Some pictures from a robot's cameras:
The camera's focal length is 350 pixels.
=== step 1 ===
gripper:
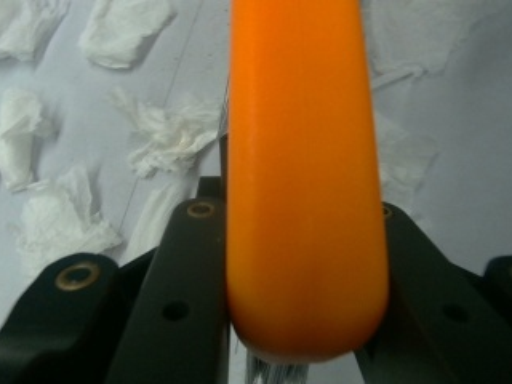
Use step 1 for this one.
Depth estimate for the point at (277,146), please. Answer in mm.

approximately 63 mm

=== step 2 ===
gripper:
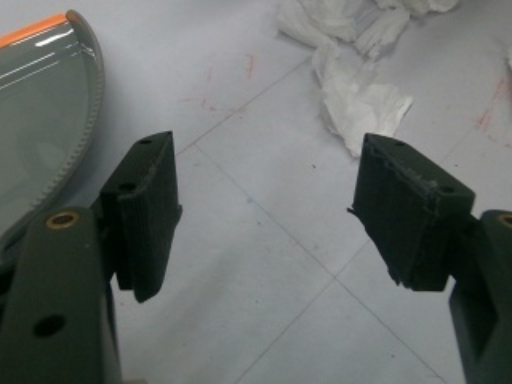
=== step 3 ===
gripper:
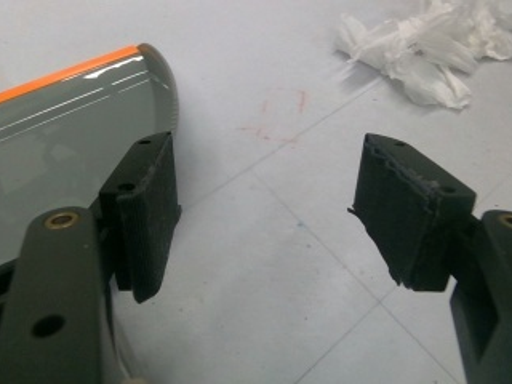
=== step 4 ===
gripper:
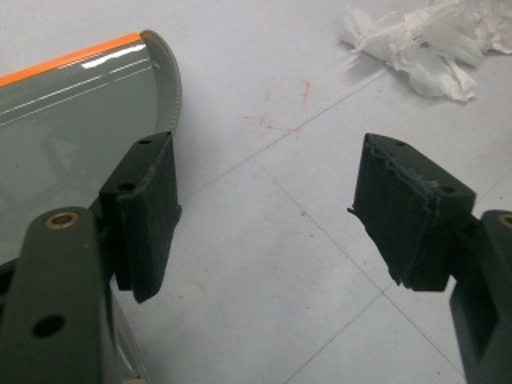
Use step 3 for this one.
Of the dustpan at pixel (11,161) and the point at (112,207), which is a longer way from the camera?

the dustpan at pixel (11,161)

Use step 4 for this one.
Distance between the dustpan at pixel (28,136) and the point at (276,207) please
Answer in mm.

approximately 146 mm

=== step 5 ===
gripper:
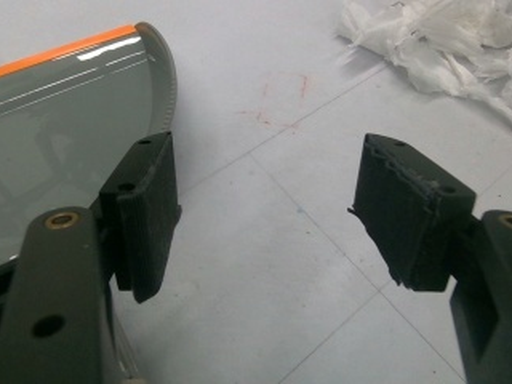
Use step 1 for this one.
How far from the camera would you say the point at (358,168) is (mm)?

approximately 63 mm

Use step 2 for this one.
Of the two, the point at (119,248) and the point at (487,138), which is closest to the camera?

the point at (119,248)

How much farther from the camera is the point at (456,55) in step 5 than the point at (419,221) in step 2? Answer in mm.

146 mm

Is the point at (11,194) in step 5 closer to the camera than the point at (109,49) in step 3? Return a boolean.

true

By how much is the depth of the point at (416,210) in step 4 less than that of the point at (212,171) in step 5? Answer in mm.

98 mm

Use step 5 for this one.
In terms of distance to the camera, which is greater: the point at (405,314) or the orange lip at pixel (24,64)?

the orange lip at pixel (24,64)

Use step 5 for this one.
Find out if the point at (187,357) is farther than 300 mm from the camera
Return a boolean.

false

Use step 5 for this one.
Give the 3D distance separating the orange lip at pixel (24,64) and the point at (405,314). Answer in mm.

approximately 252 mm

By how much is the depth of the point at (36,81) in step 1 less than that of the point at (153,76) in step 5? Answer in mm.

30 mm

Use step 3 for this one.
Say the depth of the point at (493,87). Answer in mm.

approximately 227 mm

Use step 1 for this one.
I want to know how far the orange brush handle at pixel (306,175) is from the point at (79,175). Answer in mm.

approximately 139 mm

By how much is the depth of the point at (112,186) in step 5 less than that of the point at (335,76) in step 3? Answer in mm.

151 mm

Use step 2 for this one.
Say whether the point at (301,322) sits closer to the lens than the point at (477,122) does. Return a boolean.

true

